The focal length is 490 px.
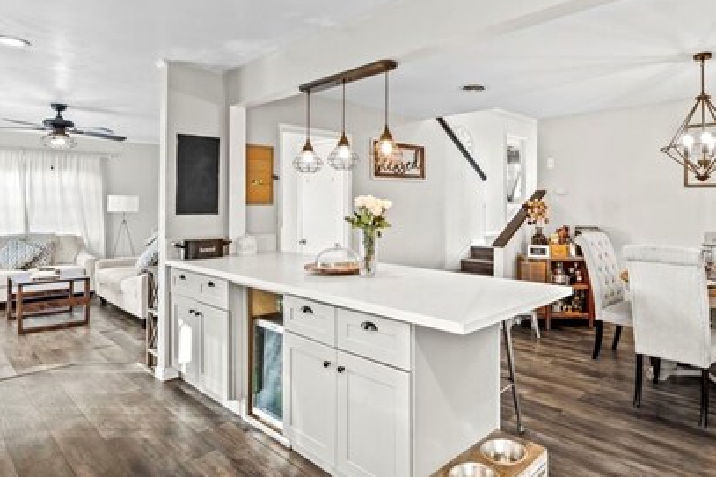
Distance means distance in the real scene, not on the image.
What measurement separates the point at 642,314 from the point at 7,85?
5.62 meters

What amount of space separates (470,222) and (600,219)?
173 centimetres

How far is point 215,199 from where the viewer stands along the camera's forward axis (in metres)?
4.14

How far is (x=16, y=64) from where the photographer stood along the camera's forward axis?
4112 millimetres

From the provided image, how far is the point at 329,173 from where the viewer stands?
4.94 m

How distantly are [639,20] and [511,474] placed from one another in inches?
97.5

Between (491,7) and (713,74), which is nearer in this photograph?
(491,7)

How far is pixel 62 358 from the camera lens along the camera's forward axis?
4672mm

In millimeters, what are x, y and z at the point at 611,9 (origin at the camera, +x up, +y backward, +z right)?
(1245, -2377, 1379)

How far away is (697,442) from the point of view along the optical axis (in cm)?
248

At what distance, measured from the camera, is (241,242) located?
4.00 m

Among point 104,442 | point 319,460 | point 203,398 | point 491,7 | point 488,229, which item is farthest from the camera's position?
point 488,229

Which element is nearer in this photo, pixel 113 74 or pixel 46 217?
pixel 113 74

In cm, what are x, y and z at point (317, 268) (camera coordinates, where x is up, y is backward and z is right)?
(-17, -295, -21)

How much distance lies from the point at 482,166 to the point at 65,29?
5.06 metres

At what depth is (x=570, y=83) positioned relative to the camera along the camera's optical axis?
392 cm

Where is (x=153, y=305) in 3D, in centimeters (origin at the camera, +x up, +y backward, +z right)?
(-52, -428, -160)

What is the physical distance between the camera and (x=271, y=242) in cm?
438

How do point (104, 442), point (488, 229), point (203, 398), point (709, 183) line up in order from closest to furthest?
point (104, 442)
point (203, 398)
point (709, 183)
point (488, 229)

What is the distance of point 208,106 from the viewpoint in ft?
13.4

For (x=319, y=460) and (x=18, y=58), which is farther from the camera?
(x=18, y=58)

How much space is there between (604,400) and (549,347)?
1.21 metres

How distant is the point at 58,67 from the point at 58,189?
420 cm
